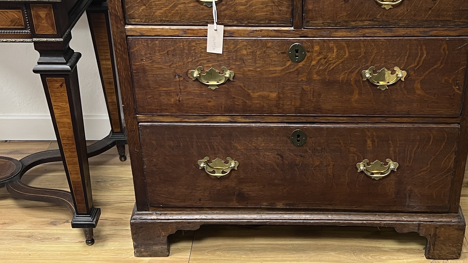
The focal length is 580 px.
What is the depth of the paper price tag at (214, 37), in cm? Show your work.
Endpoints: (217, 25), (215, 53)
Real size: about 7.3 cm
Size in pixels = sqrt((217 - 215)^2 + (53 - 25)^2) = 28 px
Depth = focal length * real size / size in pixels = 580 * 7.3 / 28 = 151.2 cm
